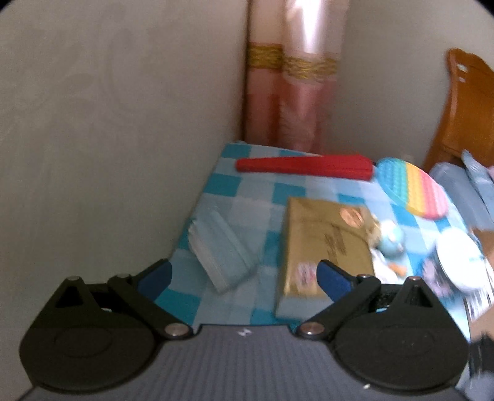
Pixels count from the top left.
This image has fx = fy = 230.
Measured across, the folded blue face mask @ <221, 251> comes to 5.0 centimeters.
The actual distance between the rainbow pop mat @ <414, 191> and the gold tissue pack @ <324, 244> is close to 33.3 centimeters.
At full length, the folded blue face mask @ <221, 251> measures close to 9.2 centimeters.
In this image, the depth of the red folded fan @ <306, 167> is roughly 41.4 centimeters.
